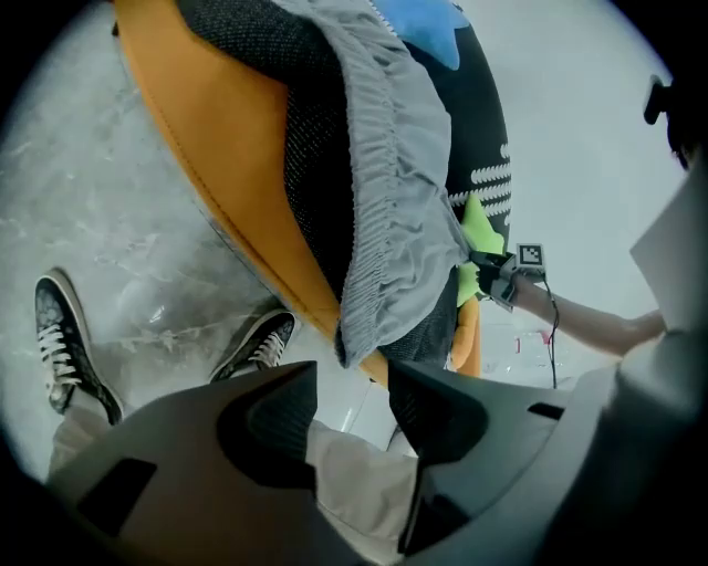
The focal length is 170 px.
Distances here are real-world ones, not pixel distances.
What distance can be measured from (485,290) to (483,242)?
187 mm

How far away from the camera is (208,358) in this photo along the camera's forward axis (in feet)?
0.933

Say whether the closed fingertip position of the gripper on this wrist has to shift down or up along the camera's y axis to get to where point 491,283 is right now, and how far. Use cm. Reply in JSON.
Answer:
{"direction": "up", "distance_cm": 4.2}

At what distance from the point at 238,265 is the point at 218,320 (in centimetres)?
13.5

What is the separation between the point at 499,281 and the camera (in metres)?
0.314

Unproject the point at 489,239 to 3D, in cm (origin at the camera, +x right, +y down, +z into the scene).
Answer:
(45.0, -13.1, 44.8)

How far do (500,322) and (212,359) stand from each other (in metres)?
1.562

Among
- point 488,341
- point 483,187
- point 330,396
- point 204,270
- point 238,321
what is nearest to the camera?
point 204,270

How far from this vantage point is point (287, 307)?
469 mm

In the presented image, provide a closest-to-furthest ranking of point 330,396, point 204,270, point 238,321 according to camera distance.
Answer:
point 204,270 → point 238,321 → point 330,396

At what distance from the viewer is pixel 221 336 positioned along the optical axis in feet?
1.039

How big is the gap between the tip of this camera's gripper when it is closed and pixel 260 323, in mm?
378

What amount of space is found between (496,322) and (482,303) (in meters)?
0.268

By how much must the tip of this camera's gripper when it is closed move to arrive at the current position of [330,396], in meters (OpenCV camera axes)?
(-0.104, 0.451, 0.511)

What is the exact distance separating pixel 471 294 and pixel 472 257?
0.176m

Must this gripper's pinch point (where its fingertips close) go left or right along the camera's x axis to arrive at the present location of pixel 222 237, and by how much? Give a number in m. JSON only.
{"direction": "left", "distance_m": 0.305}

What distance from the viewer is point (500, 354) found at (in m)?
0.843

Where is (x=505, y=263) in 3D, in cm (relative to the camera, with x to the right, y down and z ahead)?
(35.4, -3.6, 30.5)

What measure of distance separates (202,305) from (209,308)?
0.055ft

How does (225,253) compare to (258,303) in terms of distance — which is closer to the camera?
(225,253)

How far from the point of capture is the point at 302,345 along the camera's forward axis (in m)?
0.525

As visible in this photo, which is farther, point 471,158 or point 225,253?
point 471,158

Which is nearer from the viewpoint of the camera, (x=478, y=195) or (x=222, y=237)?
(x=222, y=237)

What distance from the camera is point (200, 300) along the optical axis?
280mm

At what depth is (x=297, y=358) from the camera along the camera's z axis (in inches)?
19.96

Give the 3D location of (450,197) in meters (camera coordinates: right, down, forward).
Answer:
(0.341, -0.285, 0.494)

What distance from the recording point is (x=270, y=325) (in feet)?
1.291
